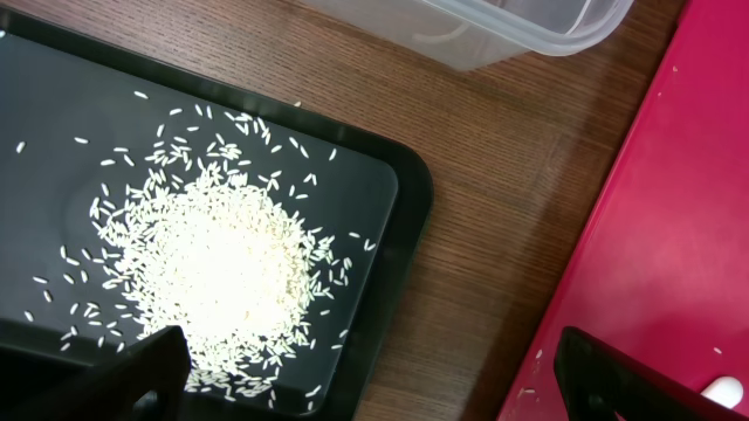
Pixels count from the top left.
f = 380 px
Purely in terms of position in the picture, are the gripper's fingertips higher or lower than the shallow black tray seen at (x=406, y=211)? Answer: The gripper's fingertips are lower in the picture.
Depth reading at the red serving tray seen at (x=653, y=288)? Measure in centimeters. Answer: 24.2 centimeters or so.
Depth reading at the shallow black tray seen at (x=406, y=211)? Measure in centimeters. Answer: 21.5 centimeters or so.
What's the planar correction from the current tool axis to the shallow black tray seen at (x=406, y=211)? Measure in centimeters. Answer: Aligning the claw with the shallow black tray seen at (x=406, y=211) in the end effector's frame takes 1.8 centimeters right and 2.2 centimeters down.
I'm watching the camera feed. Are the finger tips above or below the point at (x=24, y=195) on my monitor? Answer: The finger tips appear below the point at (x=24, y=195) in the image.
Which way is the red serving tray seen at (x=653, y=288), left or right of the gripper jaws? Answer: My answer: right.
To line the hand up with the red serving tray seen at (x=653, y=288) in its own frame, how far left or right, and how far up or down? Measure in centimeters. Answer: Aligning the claw with the red serving tray seen at (x=653, y=288) in the gripper frame takes 18.0 centimeters right and 7.8 centimeters down.
